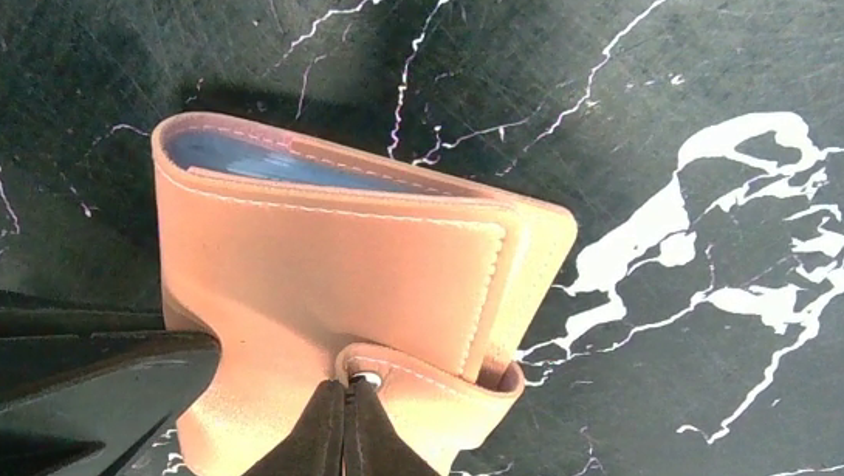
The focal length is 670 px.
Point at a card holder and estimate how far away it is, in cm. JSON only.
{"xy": [353, 264], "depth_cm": 13.3}
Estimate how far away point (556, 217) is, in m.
0.130
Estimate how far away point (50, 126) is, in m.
0.139
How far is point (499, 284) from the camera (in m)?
0.131
